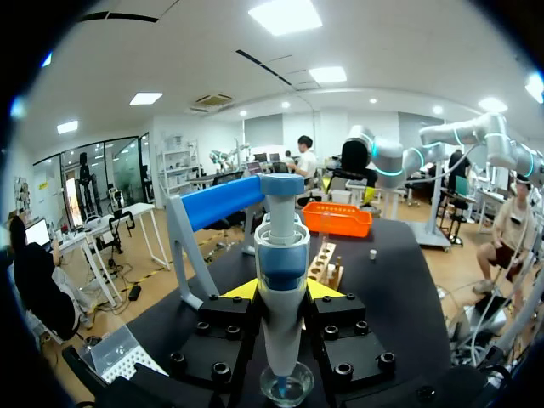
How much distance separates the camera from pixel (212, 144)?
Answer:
About 532 centimeters
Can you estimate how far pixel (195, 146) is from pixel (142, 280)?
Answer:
About 434 centimeters
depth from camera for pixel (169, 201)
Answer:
About 26 centimeters
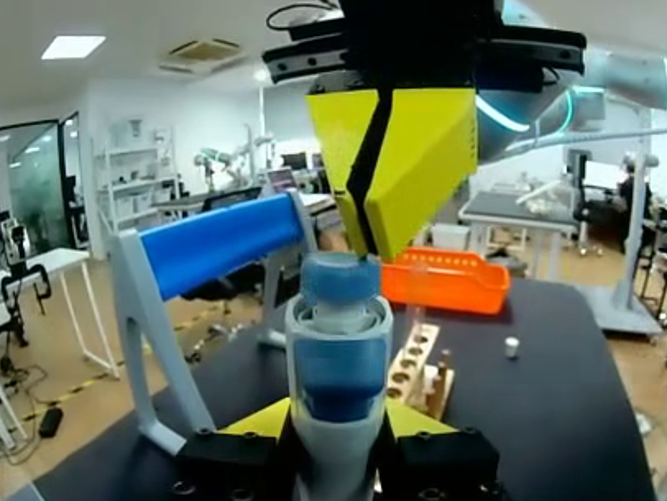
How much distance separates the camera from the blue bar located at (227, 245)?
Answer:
About 37 centimeters
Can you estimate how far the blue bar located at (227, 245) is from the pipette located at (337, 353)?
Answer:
About 31 centimeters
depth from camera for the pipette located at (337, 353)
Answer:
About 9 centimeters
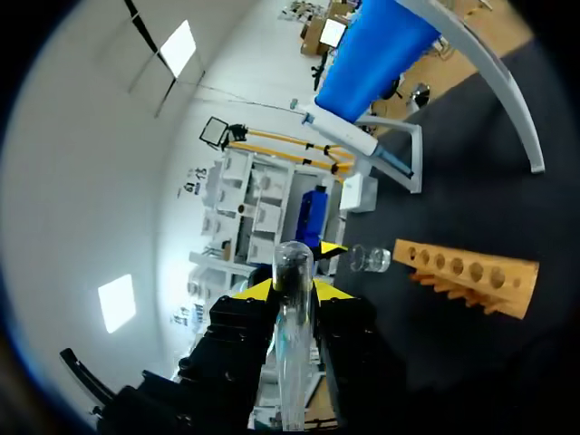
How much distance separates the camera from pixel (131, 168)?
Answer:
About 147 centimeters
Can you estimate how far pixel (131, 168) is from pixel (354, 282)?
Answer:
About 224 centimeters
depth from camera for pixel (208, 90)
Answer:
About 226 centimeters
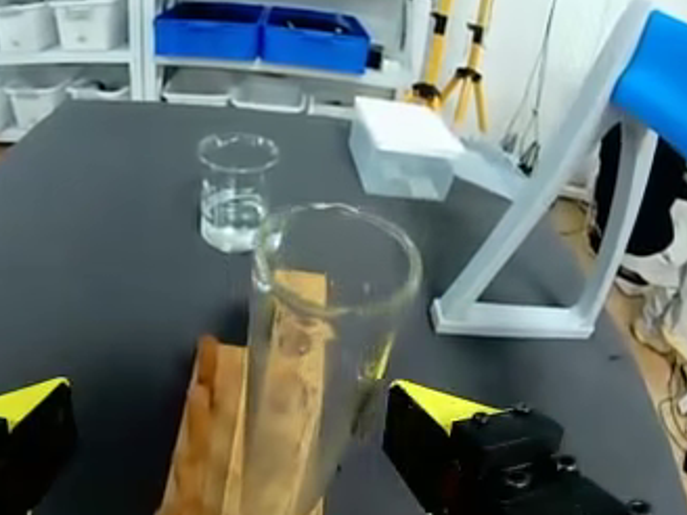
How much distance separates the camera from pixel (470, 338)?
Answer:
About 34 centimeters
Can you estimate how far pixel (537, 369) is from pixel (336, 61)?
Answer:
About 153 centimeters
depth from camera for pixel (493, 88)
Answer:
About 226 centimeters
